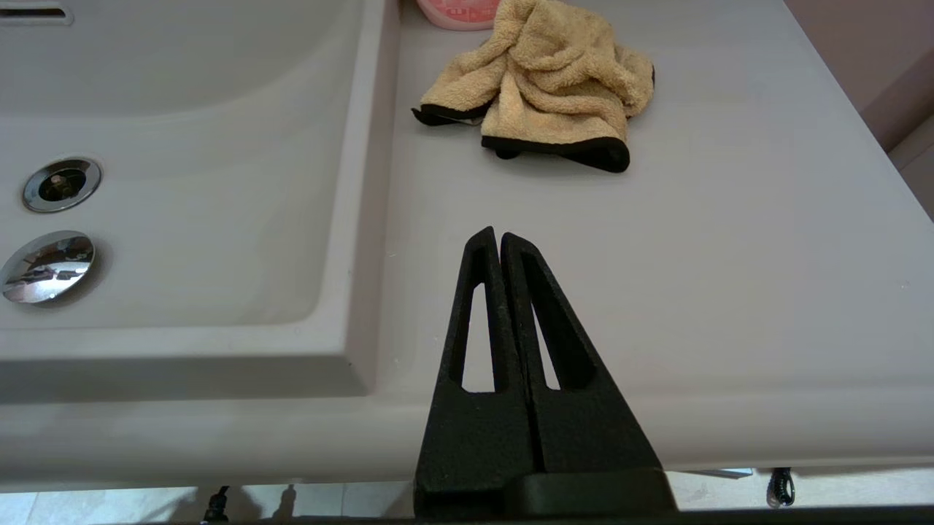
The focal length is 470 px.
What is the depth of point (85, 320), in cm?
31.8
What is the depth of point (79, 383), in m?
0.237
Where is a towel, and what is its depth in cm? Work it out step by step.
Position in the image: (543, 79)
Opposite edges: (460, 54), (636, 116)
Apparent size = √((636 - 460)² + (116 - 54)²) = 187 px
Physical size ≈ 14.0 cm
Distance = focal length · physical size / apparent size = 470 · 14.0 / 187 = 35.2 cm
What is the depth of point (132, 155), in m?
0.423
